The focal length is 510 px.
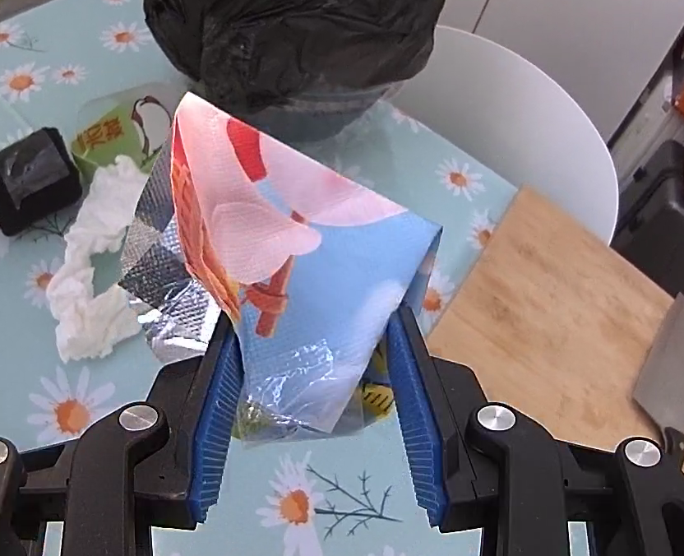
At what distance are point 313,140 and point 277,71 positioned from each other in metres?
0.118

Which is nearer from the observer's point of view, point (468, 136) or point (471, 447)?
point (471, 447)

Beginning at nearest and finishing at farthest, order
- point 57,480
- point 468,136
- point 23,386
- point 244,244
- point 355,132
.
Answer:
point 57,480, point 244,244, point 23,386, point 355,132, point 468,136

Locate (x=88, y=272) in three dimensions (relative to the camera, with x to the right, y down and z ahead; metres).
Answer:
(-0.168, 0.001, 0.307)

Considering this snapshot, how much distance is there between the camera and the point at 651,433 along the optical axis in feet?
1.189

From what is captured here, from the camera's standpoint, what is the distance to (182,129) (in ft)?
0.428

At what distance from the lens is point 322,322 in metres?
0.126

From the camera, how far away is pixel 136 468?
0.233 feet

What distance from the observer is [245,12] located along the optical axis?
0.302 metres

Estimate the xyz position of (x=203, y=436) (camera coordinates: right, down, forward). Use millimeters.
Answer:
(-23, 27, 80)

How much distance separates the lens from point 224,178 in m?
0.130

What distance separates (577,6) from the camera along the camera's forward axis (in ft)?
3.530

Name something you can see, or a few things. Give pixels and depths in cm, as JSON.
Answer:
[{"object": "colourful wrapper", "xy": [302, 260], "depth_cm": 13.0}]

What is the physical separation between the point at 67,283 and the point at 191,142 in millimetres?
227

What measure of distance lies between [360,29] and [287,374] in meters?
0.268

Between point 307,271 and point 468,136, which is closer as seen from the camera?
point 307,271

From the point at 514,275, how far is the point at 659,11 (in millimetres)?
1060

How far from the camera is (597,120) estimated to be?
1253 millimetres
